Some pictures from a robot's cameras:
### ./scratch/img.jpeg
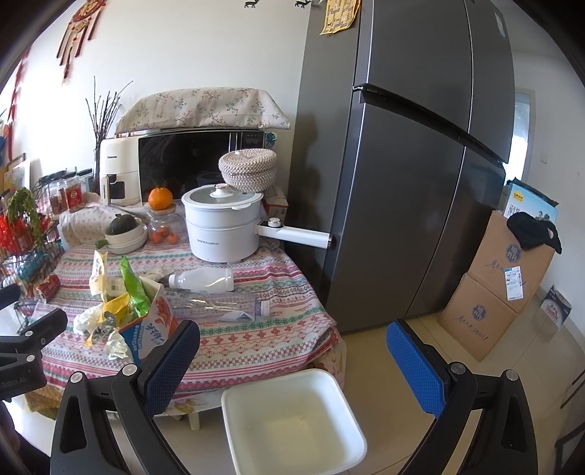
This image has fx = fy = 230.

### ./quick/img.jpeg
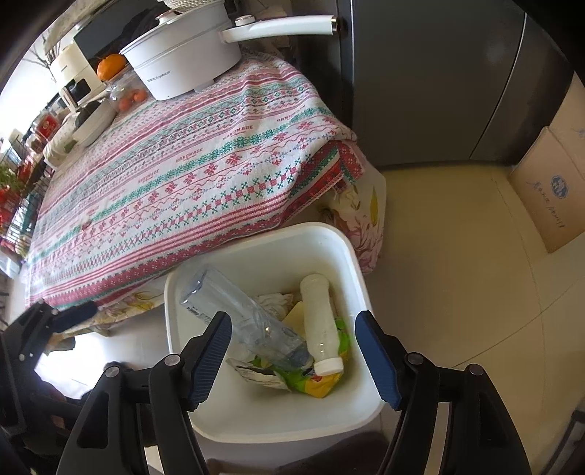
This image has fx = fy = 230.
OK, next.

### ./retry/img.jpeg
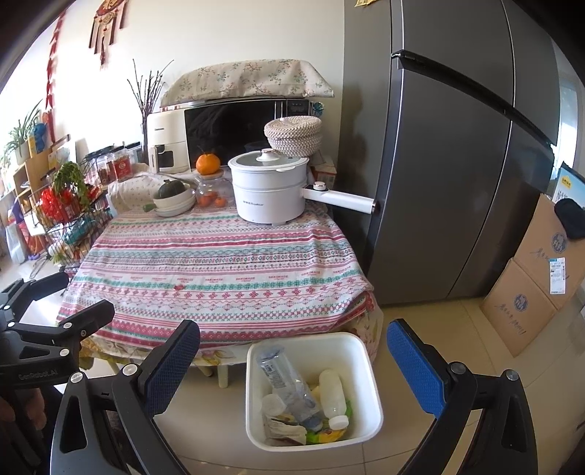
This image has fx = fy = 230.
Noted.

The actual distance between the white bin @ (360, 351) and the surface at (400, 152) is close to 44 centimetres.
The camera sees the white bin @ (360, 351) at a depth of 40 centimetres.
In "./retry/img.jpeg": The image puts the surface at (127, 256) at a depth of 52 centimetres.
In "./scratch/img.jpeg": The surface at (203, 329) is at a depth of 41 centimetres.
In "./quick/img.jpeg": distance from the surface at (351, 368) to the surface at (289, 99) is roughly 38 centimetres
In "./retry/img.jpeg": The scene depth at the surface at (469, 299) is 80 centimetres.
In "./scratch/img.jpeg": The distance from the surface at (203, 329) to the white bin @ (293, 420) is 32 centimetres.
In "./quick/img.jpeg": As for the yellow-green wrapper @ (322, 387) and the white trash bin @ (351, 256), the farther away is the yellow-green wrapper.
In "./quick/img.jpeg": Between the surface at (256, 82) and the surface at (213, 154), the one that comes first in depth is the surface at (213, 154).
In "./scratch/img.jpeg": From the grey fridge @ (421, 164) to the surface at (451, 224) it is 30 centimetres.
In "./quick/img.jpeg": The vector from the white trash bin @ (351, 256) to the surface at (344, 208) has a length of 7 centimetres.
